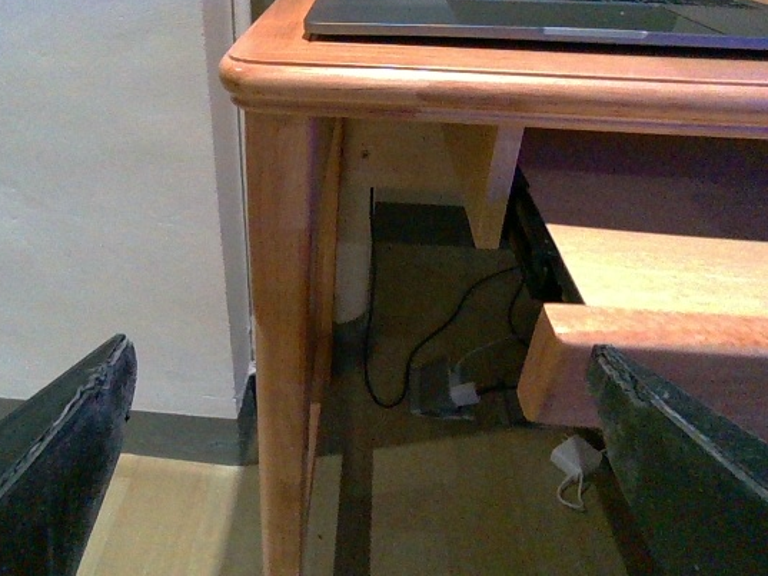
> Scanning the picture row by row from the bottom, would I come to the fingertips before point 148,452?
no
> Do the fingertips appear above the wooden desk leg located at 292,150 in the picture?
no
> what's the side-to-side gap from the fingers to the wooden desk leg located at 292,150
left by 1.8 cm
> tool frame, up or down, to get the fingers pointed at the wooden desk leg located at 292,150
down
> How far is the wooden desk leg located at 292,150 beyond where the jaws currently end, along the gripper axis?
21.9 cm
